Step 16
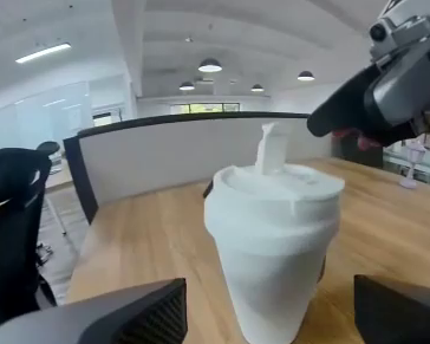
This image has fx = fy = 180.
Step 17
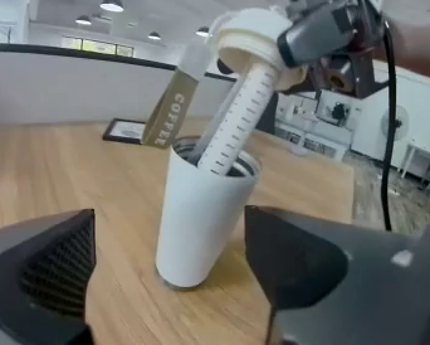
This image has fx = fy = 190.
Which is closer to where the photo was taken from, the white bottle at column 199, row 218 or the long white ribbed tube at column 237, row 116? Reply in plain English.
It's the long white ribbed tube.
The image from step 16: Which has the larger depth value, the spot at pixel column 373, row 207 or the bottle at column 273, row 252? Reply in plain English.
The farther one is the spot at pixel column 373, row 207.
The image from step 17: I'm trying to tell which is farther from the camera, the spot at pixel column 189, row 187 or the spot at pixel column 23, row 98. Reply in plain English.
That's the spot at pixel column 23, row 98.
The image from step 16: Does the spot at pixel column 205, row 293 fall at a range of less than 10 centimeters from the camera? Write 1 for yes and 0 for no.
0
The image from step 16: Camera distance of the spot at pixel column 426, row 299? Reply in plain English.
About 2.4 centimeters from the camera.
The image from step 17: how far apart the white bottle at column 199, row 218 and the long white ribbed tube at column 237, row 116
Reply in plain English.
About 9.0 centimeters, straight-line.
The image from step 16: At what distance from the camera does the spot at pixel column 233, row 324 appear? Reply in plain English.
It's 17.8 centimeters away.
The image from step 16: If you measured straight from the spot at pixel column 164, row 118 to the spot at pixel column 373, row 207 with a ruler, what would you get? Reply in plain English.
They're about 74.5 centimeters apart.
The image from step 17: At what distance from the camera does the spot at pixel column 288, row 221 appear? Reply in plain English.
The spot at pixel column 288, row 221 sits about 7.6 centimeters away.
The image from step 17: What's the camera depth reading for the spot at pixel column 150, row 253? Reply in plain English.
25.7 centimeters from the camera.
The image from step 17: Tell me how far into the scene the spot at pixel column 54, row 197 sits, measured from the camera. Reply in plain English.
Looks like 26.4 centimeters.
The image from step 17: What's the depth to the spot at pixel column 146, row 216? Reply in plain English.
Maybe 31.3 centimeters.
